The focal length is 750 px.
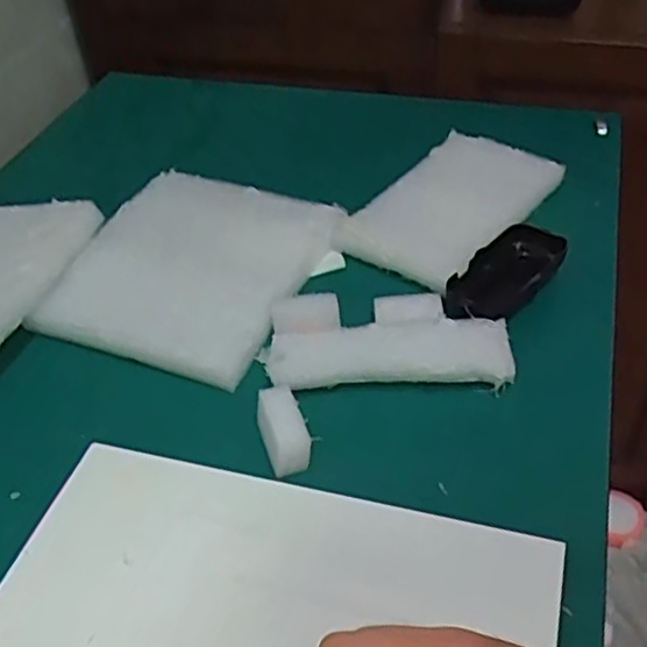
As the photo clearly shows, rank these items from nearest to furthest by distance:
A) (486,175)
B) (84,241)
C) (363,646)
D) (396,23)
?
(363,646) → (84,241) → (486,175) → (396,23)

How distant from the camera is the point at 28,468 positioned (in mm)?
487

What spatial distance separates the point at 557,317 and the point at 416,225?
0.465 feet

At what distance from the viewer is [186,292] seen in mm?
586

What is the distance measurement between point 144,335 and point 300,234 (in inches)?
6.33

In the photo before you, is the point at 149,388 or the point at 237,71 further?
the point at 237,71

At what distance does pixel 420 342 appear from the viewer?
521 millimetres

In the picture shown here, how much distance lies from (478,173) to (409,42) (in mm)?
307

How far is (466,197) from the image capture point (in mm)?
661

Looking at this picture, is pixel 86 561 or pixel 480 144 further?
pixel 480 144

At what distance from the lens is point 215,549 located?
0.423 m

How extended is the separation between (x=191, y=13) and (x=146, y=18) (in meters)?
0.062

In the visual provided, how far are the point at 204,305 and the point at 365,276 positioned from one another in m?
0.135

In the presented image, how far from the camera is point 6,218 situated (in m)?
0.644

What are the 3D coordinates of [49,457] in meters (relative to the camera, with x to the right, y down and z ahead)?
(-0.179, 0.088, 0.491)

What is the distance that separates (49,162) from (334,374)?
44.1cm

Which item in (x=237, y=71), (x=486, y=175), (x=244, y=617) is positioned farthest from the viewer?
(x=237, y=71)

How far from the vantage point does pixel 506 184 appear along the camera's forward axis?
2.235 ft

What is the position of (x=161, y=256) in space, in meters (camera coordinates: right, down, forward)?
(-0.134, -0.055, 0.623)

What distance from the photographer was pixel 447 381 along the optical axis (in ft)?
1.664

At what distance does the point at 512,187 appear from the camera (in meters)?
0.677

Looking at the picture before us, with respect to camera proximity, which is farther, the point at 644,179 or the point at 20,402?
the point at 644,179

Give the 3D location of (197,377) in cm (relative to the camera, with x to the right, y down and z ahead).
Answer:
(-9.0, 3.9, 53.4)
